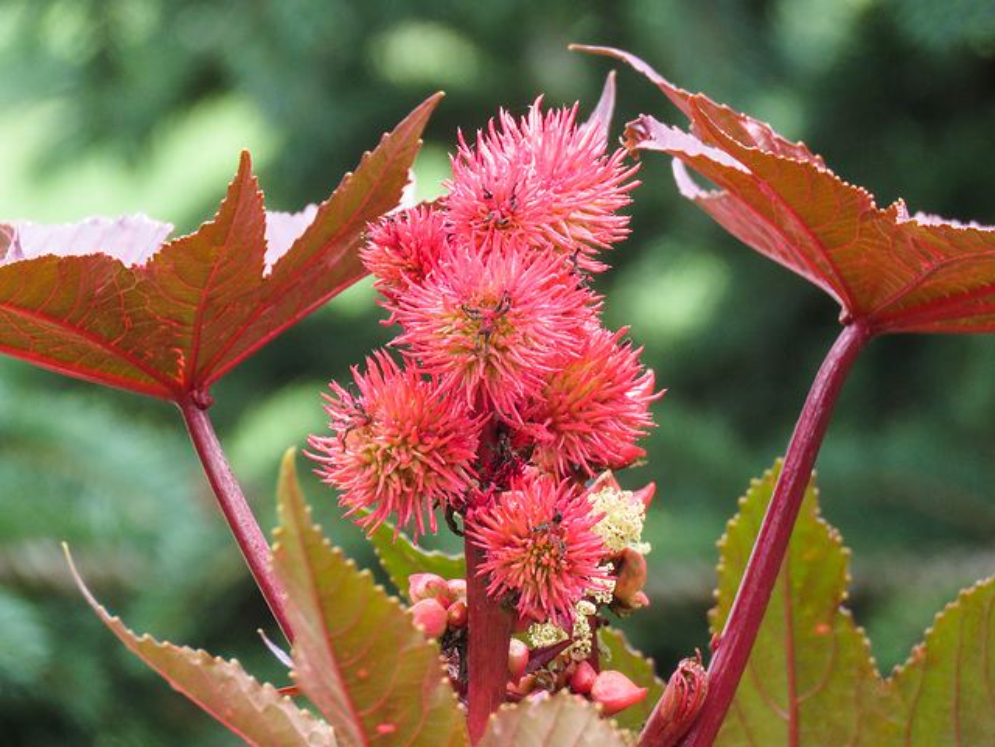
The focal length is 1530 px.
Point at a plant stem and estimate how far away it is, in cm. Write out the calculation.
Pixel: (235, 508)
Opposite edges: (185, 399), (291, 641)
Size in pixels = sqrt((291 - 185)^2 + (641 - 399)^2) = 264 px
Physical size: about 4.7 cm
Depth = focal length * physical size / size in pixels = 1530 * 4.7 / 264 = 27.2 cm
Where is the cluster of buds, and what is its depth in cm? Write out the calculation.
Pixel: (506, 400)
Opposite edges: (501, 115), (520, 694)
Size in pixels = sqrt((520 - 501)^2 + (694 - 115)^2) = 579 px
Physical size: about 8.9 cm
Depth = focal length * physical size / size in pixels = 1530 * 8.9 / 579 = 23.5 cm
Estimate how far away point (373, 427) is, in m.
0.237
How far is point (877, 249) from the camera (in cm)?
26.9
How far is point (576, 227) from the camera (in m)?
0.239
